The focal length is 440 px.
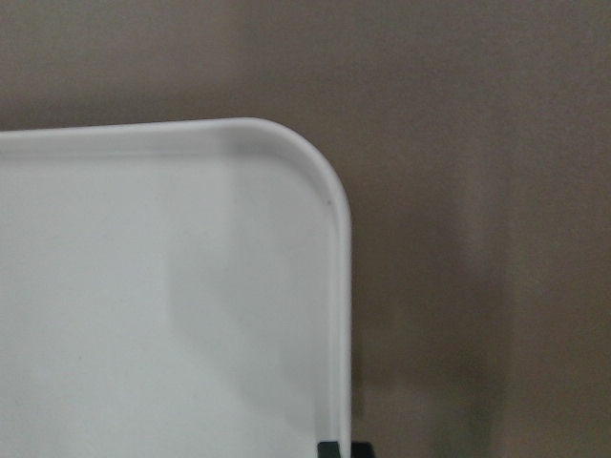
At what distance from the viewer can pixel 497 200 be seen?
151 millimetres

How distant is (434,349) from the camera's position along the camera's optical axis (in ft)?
0.543

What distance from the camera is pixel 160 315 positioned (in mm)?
187

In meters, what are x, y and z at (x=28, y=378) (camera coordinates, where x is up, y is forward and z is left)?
(-0.069, 0.201, 0.127)

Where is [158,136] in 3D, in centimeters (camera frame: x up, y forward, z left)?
(3.7, 18.0, 6.1)

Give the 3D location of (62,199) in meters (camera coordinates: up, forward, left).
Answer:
(0.012, 0.193, 0.107)

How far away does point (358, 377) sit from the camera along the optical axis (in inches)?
6.96

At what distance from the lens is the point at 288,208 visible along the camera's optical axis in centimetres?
17.4

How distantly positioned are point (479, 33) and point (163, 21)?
0.430ft

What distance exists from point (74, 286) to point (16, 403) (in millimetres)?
65

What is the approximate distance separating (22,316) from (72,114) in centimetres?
9.9

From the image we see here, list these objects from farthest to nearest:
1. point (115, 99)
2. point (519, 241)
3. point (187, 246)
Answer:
point (115, 99)
point (187, 246)
point (519, 241)

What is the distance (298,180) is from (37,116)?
15.0 centimetres

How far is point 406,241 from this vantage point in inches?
6.48

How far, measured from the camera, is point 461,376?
163 mm

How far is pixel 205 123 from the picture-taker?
0.175 meters

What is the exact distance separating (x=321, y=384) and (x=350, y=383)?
0.012 m

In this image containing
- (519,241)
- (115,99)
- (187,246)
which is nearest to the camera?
(519,241)

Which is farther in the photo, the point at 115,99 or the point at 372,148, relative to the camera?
the point at 115,99

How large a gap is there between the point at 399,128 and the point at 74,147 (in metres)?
0.136

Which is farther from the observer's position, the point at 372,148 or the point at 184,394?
the point at 184,394

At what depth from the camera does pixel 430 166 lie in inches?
6.24

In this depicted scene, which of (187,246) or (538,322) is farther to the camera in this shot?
(187,246)
